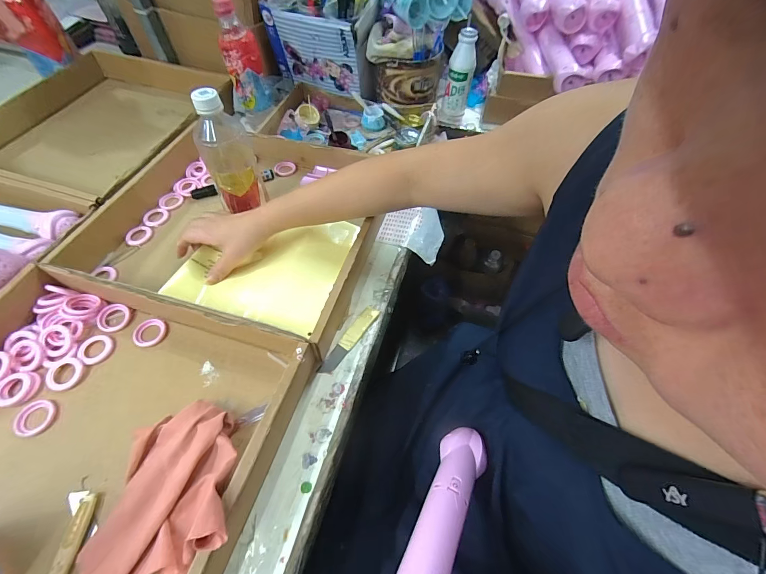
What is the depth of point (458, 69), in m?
0.65
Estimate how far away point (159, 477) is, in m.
0.27
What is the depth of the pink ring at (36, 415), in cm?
37.0
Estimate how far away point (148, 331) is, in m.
0.43
